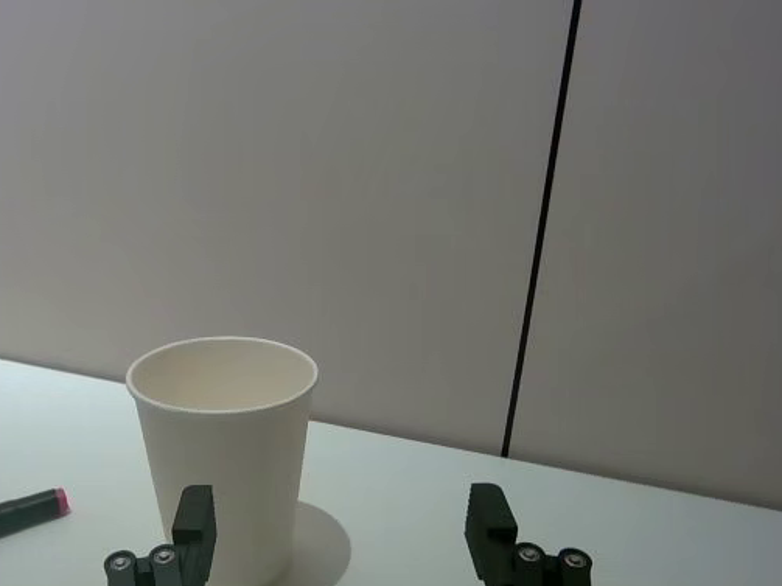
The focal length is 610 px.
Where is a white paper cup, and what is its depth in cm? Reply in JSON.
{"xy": [249, 439], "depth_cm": 26.2}
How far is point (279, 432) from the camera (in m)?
0.268
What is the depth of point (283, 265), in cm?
44.7
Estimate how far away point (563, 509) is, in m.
0.385
